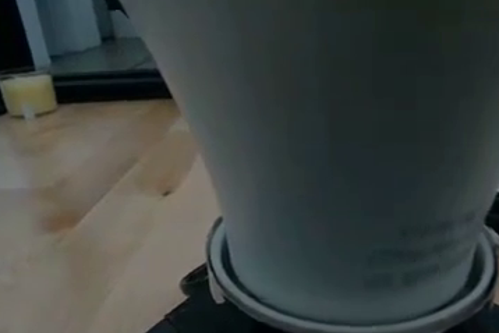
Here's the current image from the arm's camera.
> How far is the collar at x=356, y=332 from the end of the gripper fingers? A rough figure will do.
4 centimetres
